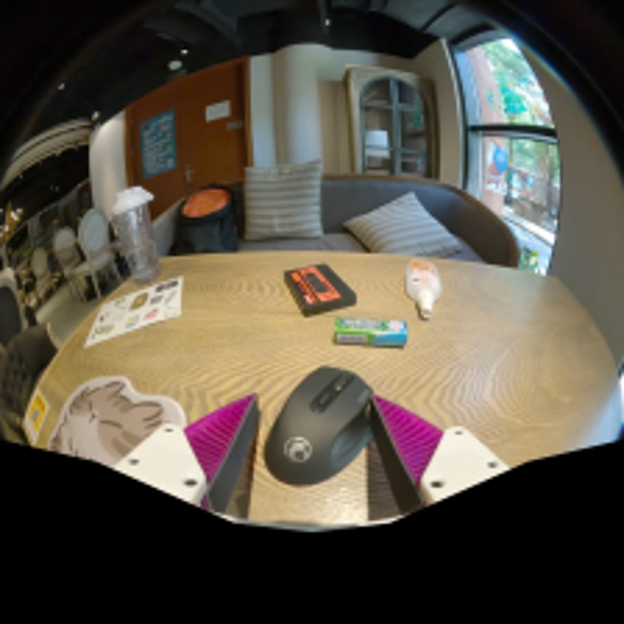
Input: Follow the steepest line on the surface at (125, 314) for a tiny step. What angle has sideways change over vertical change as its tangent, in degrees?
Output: Approx. 90°.
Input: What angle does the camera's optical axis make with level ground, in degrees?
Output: Approx. 35°.
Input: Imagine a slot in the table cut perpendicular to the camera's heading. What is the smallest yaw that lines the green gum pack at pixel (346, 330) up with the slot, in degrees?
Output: Approx. 10°.
